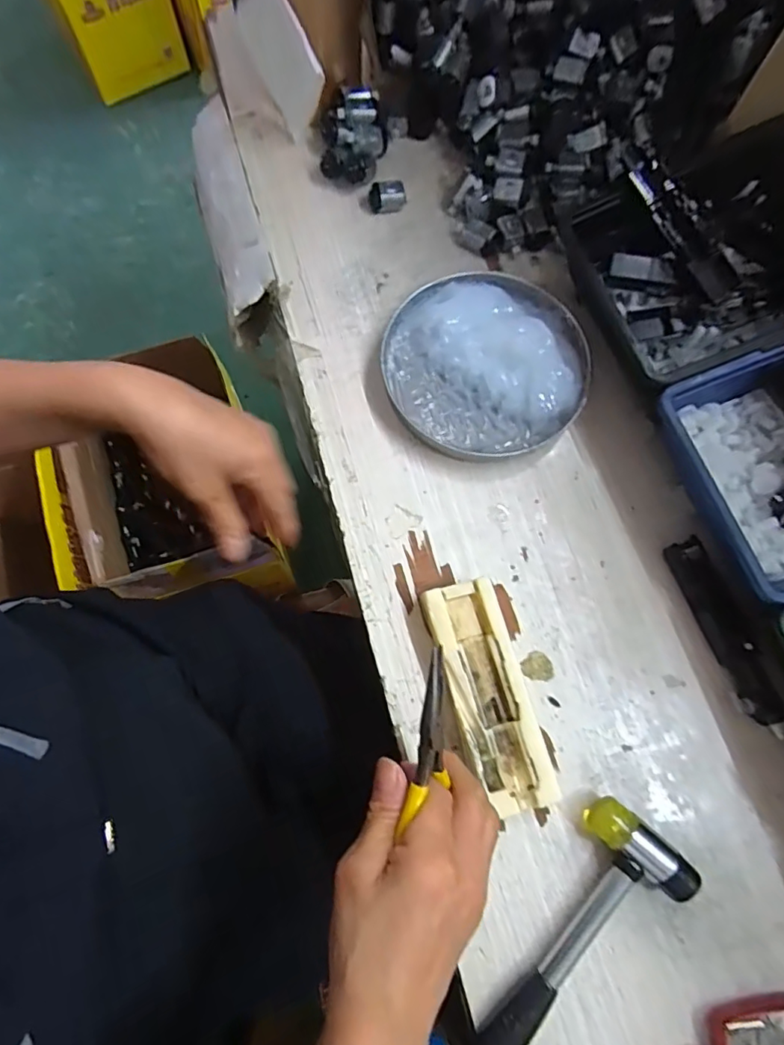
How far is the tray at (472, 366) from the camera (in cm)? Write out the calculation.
Endpoints: (380, 366), (590, 366)
Physical size ~ 15.1 cm
Size in pixels = 590 - 380 = 210 px
Focal length ~ 530 px
Distance from the camera = focal length * physical size / size in pixels = 530 * 15.1 / 210 = 38.1 cm
